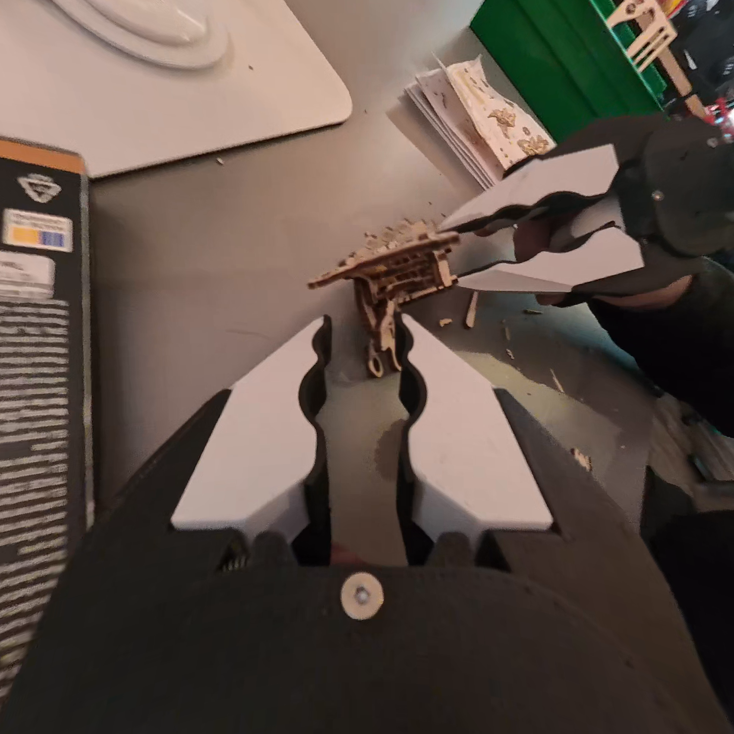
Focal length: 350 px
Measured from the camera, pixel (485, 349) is 25.1 cm away.
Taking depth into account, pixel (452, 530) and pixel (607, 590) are 2.4 cm apart.
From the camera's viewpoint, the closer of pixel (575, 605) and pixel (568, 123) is pixel (575, 605).
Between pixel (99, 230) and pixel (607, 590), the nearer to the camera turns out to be pixel (607, 590).
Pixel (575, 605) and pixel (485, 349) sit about 21.0 cm from each other.
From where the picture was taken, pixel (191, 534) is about 6.2 cm away.
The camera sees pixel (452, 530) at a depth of 6.7 cm.
